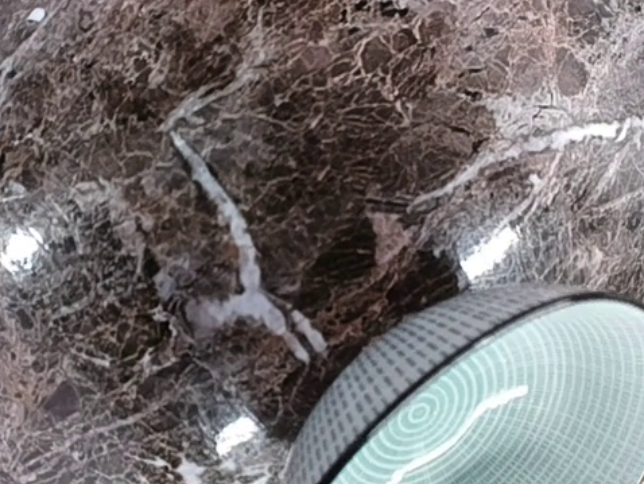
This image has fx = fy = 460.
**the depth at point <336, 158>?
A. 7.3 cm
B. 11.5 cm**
B

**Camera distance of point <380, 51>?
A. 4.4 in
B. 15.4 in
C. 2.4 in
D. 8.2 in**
A

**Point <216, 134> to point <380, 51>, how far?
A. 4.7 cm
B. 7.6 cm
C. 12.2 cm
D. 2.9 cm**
A

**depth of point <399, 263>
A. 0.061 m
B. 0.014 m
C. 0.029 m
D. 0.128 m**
D

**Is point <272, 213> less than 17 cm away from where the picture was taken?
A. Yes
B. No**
A

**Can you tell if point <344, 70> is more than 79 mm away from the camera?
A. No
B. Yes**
B

